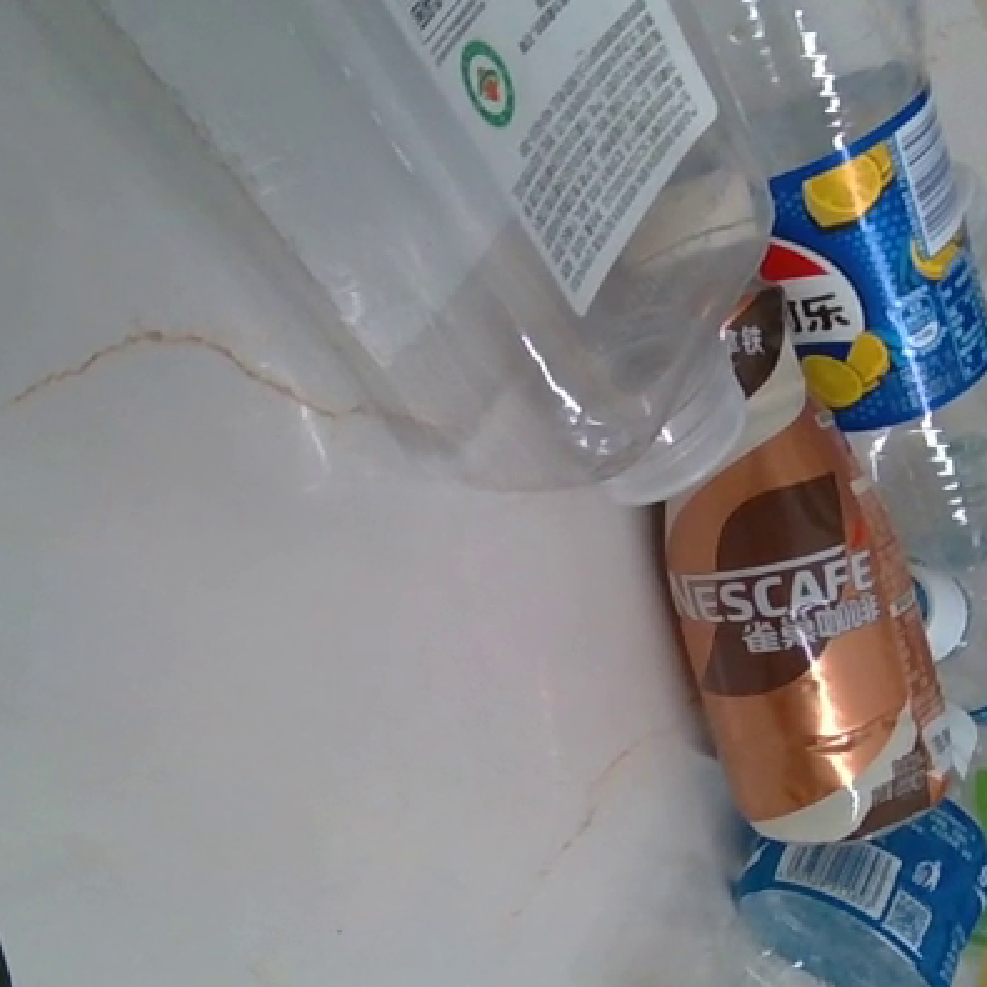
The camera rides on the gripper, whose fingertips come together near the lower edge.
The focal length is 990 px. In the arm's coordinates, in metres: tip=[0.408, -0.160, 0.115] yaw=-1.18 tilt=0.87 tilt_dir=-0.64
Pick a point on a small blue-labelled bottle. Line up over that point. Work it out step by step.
Small blue-labelled bottle: pixel (868, 890)
Going straight down, the gripper lands at: (76, 788)
Error right in the picture ≈ 0.190 m
Error up in the picture ≈ -0.056 m
Picture right, in the arm's axes = (cos(yaw), sin(yaw)) = (cos(-1.18), sin(-1.18)) = (0.381, -0.925)
Picture up, in the arm's axes = (-sin(yaw), cos(yaw)) = (0.925, 0.381)
Move = error right × picture right + error up × picture up = 0.190 × (0.381, -0.925) + (-0.056) × (0.925, 0.381) = (0.021, -0.197) m
New position = tip + move = (0.408, -0.160) + (0.021, -0.197) = (0.429, -0.357) m
Distance to move = √(0.021² + (-0.197)²) = 0.198 m
Lined up before moving (within 0.02 m)? 0.198 ≥ 0.02, so no
